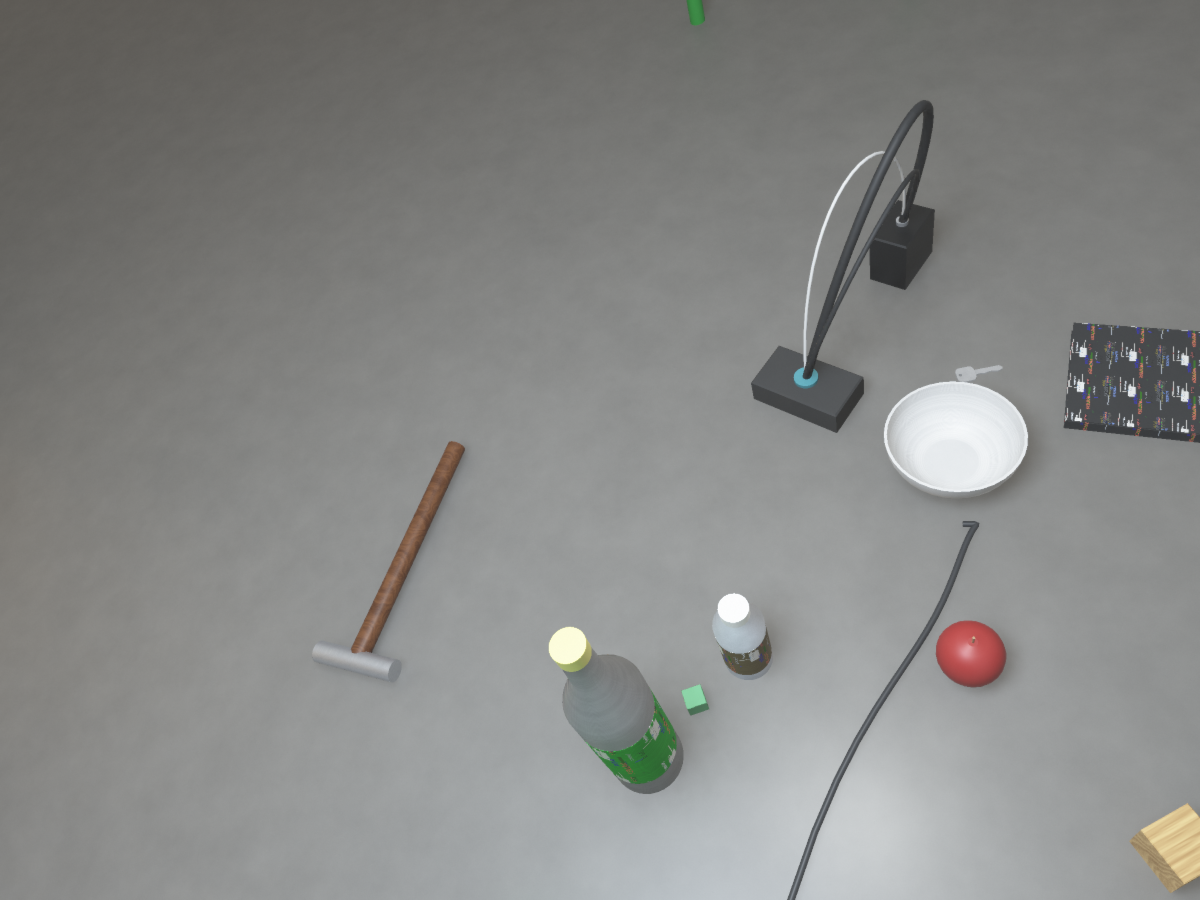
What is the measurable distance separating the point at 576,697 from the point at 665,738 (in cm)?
14.5

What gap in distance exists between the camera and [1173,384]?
1003mm

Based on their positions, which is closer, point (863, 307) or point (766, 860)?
point (766, 860)

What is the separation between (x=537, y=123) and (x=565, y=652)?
3.920 ft

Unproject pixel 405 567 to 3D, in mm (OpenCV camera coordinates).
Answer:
(-243, 147, 1120)

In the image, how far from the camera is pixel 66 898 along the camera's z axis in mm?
1006

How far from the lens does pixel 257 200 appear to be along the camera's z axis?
1708 mm

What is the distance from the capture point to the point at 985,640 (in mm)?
856

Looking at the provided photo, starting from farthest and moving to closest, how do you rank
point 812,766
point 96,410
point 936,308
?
point 96,410
point 936,308
point 812,766

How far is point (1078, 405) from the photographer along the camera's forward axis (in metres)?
1.017

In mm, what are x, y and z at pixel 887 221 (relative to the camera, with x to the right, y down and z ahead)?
(373, -297, 1163)

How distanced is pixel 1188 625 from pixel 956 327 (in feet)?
1.437

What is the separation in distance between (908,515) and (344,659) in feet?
2.213

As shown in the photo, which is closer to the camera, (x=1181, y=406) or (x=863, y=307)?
(x=1181, y=406)

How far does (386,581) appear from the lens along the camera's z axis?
43.60 inches

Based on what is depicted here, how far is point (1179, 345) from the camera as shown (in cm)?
102.8

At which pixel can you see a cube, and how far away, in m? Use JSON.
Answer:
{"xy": [1172, 847], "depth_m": 0.737}

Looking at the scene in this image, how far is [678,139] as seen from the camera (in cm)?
149.2
